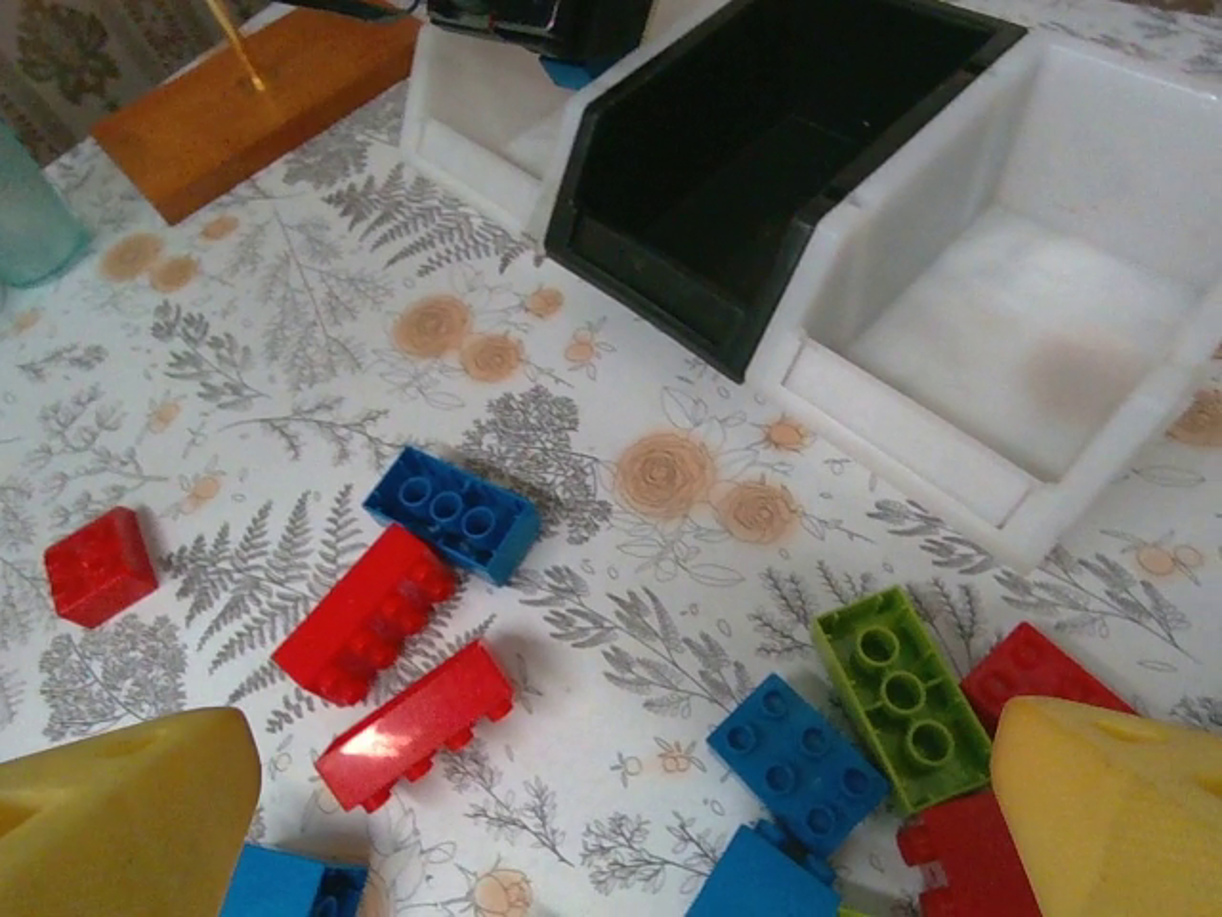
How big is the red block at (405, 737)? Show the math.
Actual span ≈ 6.3 cm
Edge pixels: (332, 790), (500, 670)
Span in pixels = sqrt((500 - 332)^2 + (790 - 670)^2) = 206 px
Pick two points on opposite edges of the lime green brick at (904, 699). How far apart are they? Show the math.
Actual span ≈ 3.5 cm
Edge pixels: (855, 726), (953, 674)
Span in pixels = sqrt((953 - 855)^2 + (726 - 674)^2) = 111 px
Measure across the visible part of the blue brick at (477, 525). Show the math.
Actual span ≈ 6.7 cm
Edge pixels: (383, 478), (528, 551)
Span in pixels = sqrt((528 - 383)^2 + (551 - 478)^2) = 162 px
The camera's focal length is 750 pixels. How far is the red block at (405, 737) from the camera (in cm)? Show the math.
Distance = focal length * actual span / span in pixels = 750 * 6.3 / 206 = 22.9 cm
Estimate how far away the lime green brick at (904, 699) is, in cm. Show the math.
Distance = focal length * actual span / span in pixels = 750 * 3.5 / 111 = 23.6 cm
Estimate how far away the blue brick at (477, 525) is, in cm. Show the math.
Distance = focal length * actual span / span in pixels = 750 * 6.7 / 162 = 31.0 cm
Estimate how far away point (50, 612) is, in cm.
32.0
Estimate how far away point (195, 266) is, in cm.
42.6
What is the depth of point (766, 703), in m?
0.24
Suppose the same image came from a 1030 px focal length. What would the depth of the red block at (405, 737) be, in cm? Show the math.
Distance = focal length * actual span / span in pixels = 1030 * 6.3 / 206 = 31.5 cm
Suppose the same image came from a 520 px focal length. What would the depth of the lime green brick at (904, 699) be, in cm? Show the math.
Distance = focal length * actual span / span in pixels = 520 * 3.5 / 111 = 16.4 cm
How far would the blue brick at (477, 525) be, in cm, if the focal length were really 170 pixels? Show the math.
Distance = focal length * actual span / span in pixels = 170 * 6.7 / 162 = 7.0 cm
